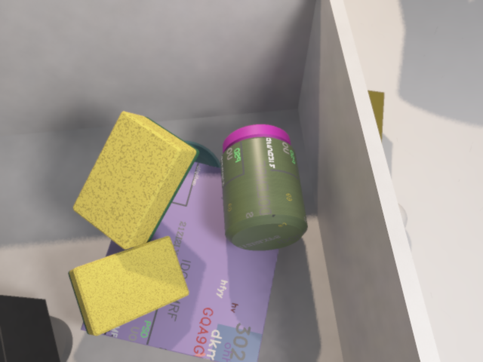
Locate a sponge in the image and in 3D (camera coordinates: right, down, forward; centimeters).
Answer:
(134,180), at (-9.1, 0.0, 36.1)

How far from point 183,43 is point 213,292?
25.8 cm

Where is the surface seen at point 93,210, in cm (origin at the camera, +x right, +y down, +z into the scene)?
(-13.0, 2.6, 37.5)

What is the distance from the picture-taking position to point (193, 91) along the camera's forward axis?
0.518 m

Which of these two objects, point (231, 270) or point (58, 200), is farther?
point (58, 200)

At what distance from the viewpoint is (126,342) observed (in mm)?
452

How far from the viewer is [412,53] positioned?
611mm

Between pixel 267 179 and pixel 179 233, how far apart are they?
0.393 ft

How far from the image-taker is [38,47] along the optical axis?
1.407 ft

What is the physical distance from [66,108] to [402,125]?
1.410 ft

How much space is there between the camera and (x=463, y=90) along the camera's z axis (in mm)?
582

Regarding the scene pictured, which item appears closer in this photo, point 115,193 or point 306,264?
point 115,193

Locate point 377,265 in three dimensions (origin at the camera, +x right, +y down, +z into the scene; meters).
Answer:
(0.096, 0.059, 0.299)

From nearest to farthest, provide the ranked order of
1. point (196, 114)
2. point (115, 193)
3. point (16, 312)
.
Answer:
point (115, 193)
point (16, 312)
point (196, 114)

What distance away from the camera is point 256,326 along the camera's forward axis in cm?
42.0

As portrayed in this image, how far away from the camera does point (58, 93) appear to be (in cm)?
49.8

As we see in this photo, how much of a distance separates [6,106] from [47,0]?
18.4cm

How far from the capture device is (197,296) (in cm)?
42.3
